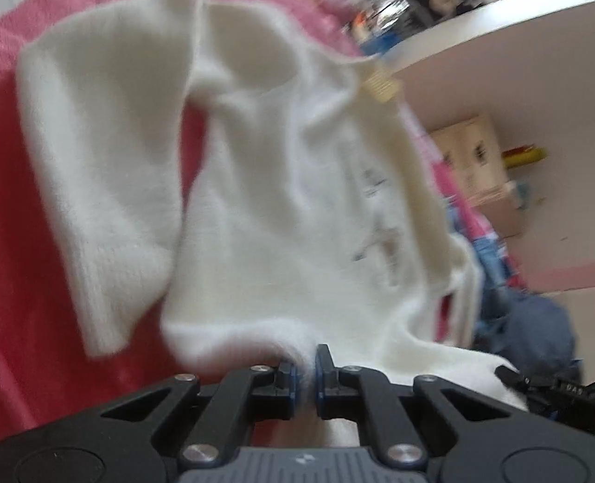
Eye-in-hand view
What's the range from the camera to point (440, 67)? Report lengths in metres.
That's 1.432 metres.

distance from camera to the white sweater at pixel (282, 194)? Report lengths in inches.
That's 11.3 inches.

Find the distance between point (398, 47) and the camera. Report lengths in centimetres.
155.0 centimetres or so.

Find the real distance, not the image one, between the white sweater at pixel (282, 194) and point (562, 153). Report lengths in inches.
Just about 74.9 inches.

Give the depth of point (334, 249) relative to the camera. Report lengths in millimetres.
It's roughly 335 millimetres from the lens.

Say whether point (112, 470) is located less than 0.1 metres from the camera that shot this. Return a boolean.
True

